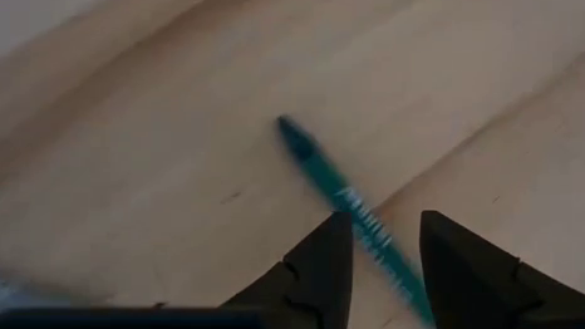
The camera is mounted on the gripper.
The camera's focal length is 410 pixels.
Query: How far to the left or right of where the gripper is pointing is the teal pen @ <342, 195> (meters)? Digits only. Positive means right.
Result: -0.014
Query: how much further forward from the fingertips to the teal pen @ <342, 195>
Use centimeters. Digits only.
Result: 1.8
